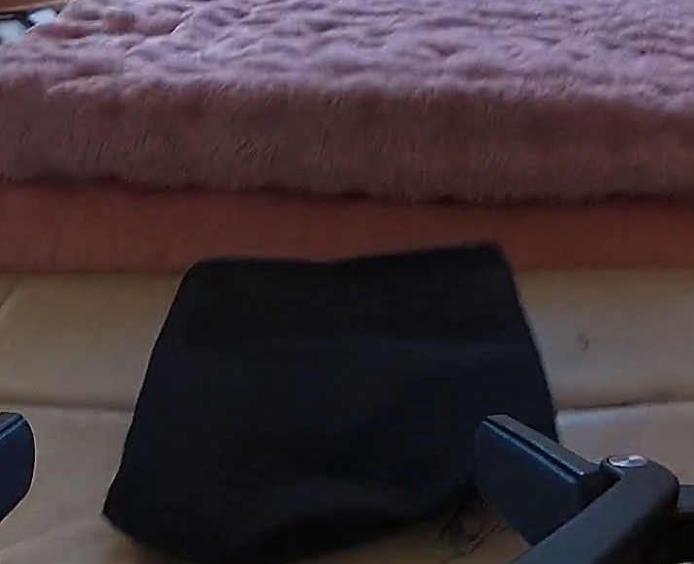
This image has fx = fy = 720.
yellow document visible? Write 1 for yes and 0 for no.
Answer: 0
Work out how far the pink fluffy blanket at [443, 57] is from the camera's viewpoint. Measure in cm. Answer "N/A" if you can't see it.
Answer: 70.8 centimetres
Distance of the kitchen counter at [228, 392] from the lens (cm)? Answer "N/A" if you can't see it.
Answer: N/A
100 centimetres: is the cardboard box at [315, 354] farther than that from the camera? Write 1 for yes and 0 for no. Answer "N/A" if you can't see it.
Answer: N/A
At what distance from the camera does pixel [584, 350] appear (cm)?
Answer: 49.9 centimetres
